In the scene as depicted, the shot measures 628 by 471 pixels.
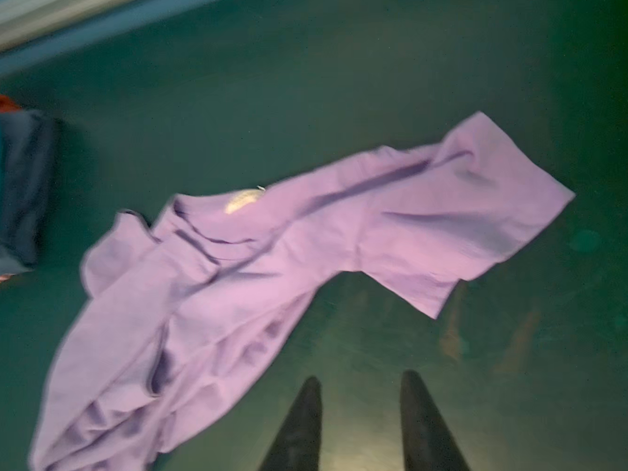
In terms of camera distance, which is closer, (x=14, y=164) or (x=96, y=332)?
(x=96, y=332)

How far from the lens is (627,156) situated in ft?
0.664

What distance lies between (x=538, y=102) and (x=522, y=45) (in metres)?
0.052

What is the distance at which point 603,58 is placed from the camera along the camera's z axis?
0.217m

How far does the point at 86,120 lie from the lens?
0.456m

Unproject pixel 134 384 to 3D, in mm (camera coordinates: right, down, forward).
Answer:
(-153, 121, 304)

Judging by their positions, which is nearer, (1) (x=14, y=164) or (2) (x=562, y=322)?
(2) (x=562, y=322)

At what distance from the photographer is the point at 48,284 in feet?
1.405

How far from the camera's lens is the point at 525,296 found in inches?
8.63

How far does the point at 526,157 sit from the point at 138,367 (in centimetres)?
37.7

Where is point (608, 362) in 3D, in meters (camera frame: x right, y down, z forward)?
(0.200, 0.081, 0.194)

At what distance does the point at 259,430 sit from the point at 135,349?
136 mm

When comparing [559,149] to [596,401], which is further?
[559,149]

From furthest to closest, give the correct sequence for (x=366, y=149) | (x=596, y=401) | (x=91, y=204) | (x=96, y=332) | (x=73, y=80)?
1. (x=73, y=80)
2. (x=91, y=204)
3. (x=96, y=332)
4. (x=366, y=149)
5. (x=596, y=401)

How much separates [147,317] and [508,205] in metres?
0.341

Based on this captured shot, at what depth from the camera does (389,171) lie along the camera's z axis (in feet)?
0.891

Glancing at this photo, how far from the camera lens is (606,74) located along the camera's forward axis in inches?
8.43

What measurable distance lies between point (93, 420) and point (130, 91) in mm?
349

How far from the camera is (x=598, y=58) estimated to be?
0.218 meters

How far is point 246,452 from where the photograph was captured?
292 millimetres

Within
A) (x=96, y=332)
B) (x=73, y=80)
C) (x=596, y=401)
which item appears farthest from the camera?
(x=73, y=80)

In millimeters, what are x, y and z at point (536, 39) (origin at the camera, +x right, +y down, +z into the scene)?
(190, -157, 239)

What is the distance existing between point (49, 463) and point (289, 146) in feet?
1.128
